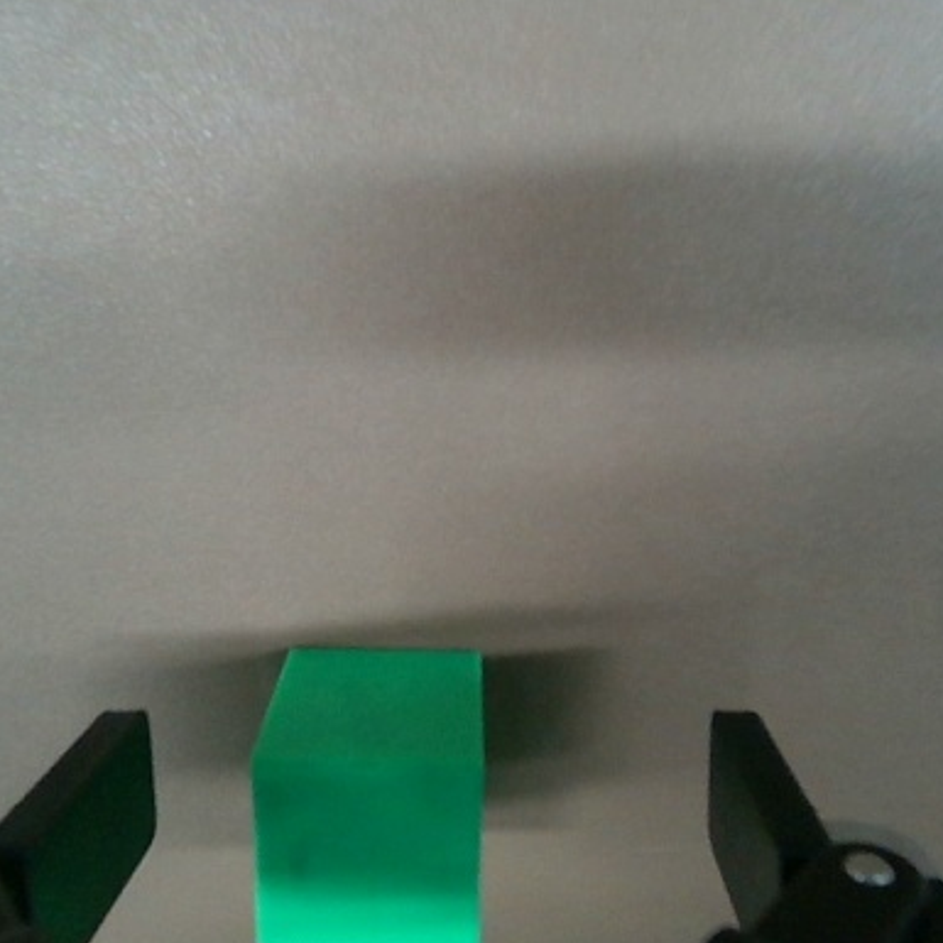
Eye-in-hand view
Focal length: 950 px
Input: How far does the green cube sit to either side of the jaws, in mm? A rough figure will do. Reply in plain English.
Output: Looks like 7 mm left.
